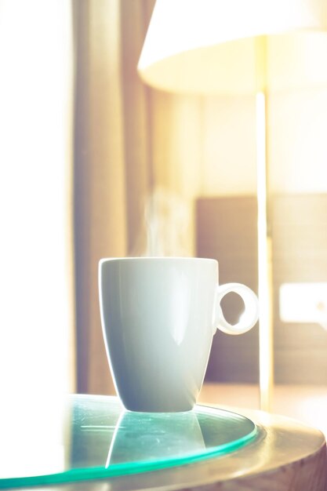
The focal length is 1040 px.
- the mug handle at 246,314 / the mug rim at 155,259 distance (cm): 9.4
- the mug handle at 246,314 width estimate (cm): 3.1
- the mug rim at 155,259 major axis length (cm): 7.9
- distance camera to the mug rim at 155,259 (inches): 27.9
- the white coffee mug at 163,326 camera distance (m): 0.713
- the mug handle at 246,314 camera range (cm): 76.2
